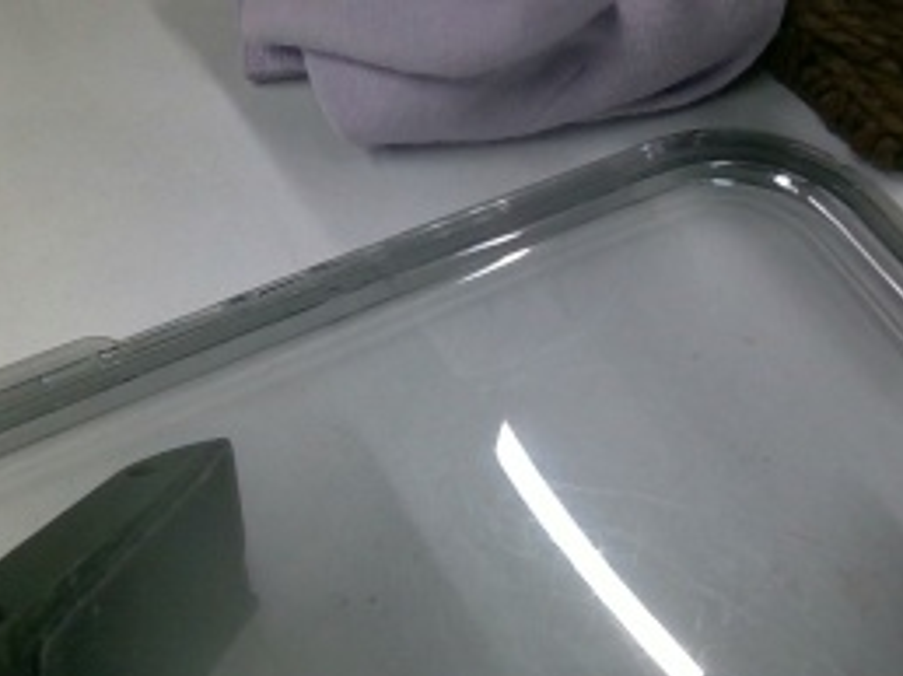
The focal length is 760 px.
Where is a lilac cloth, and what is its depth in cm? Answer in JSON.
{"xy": [432, 71], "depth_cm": 12.7}
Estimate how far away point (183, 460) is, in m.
0.076
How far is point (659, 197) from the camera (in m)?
0.135
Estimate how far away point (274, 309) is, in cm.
12.4
